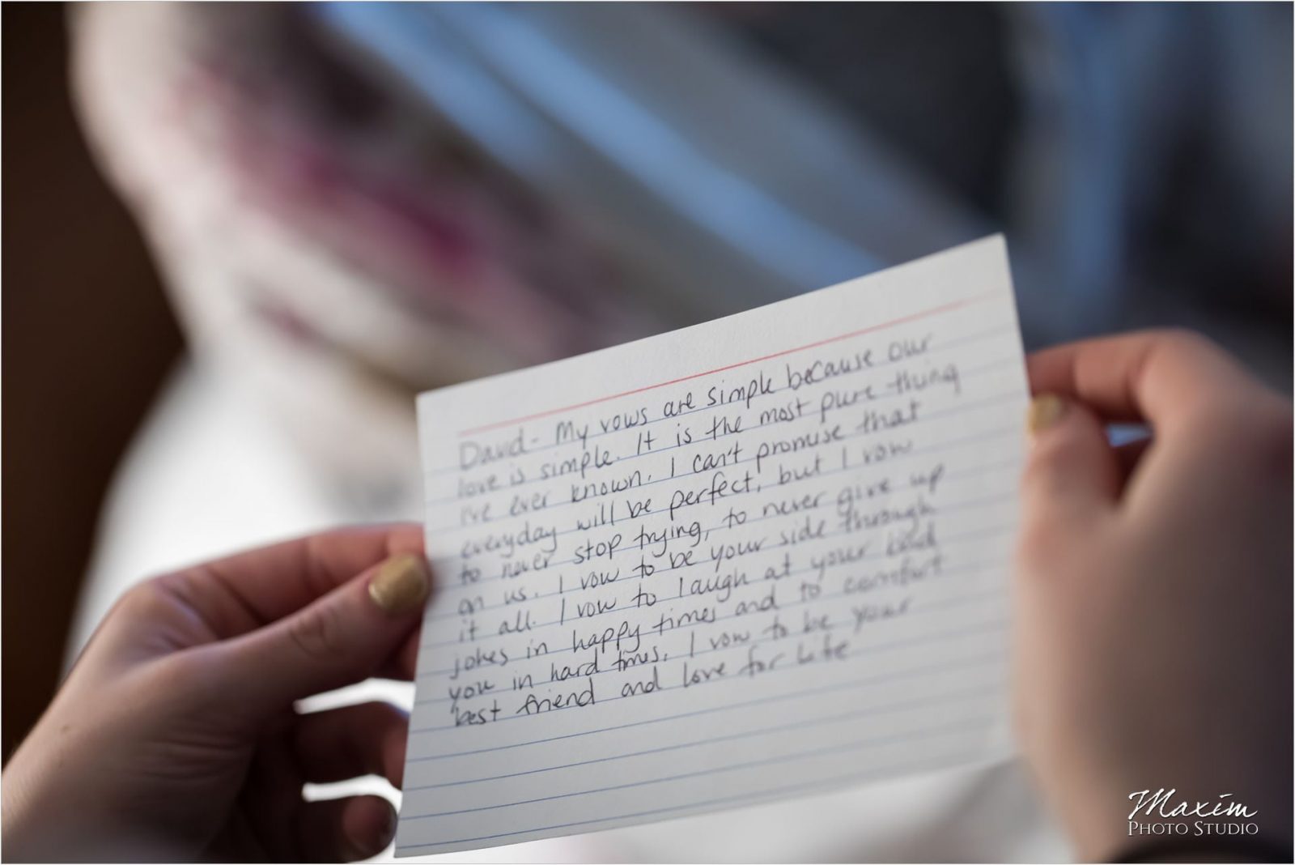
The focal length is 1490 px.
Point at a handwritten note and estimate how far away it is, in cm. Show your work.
Location: (723, 564)
Endpoints: (407, 765), (1023, 377)
Size in pixels = √((1023 − 407)² + (765 − 377)²) = 728 px
Actual size ≈ 15.4 cm
Distance from the camera = focal length × actual size / size in pixels = 1490 × 15.4 / 728 = 31.5 cm
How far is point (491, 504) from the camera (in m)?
0.34
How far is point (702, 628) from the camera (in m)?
0.32
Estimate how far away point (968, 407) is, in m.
0.30
